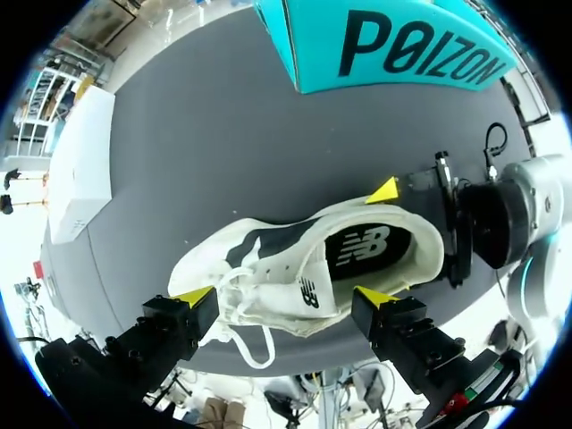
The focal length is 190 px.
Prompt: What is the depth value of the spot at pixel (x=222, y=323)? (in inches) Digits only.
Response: 5.7

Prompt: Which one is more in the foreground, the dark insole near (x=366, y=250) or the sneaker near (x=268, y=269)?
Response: sneaker

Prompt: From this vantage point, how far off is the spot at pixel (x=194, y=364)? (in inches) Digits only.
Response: 10.4

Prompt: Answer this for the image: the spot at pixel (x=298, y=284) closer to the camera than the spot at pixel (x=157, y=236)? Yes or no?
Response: yes

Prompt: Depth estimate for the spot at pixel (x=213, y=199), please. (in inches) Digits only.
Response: 8.9

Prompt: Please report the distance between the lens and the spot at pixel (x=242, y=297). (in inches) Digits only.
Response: 5.5

